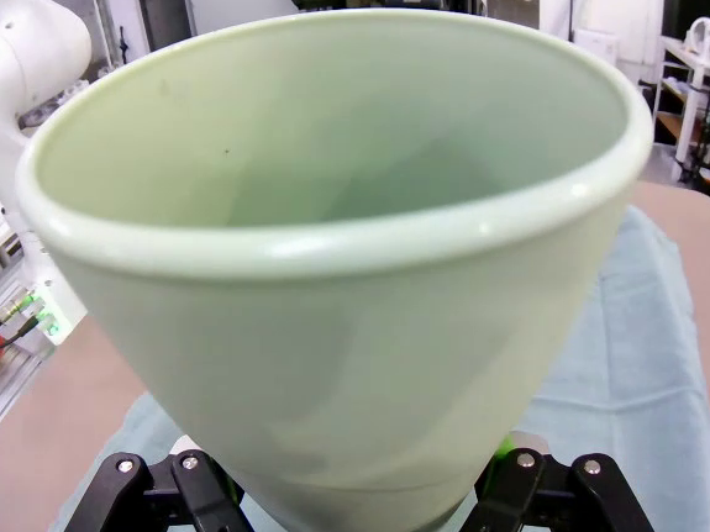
(1) Is point (171, 483) more remote from the camera than point (667, 61)? Answer yes or no.
Solution: no
(2) At what distance from the camera does point (41, 496) appear?
Solution: About 20.3 centimetres from the camera.
(3) Which is farther away in this picture, point (236, 101) or point (40, 416)?
Solution: Looks like point (40, 416).
(4) From this vantage point, how far off is point (637, 52)?
Solution: Approximately 275.9 centimetres.
(5) What distance separates point (171, 483) from point (667, 61)?
Solution: Straight line: 322.2 centimetres.
(6) How far is point (89, 17) from where the picture was taken?
Solution: The camera is 242.6 centimetres from point (89, 17).
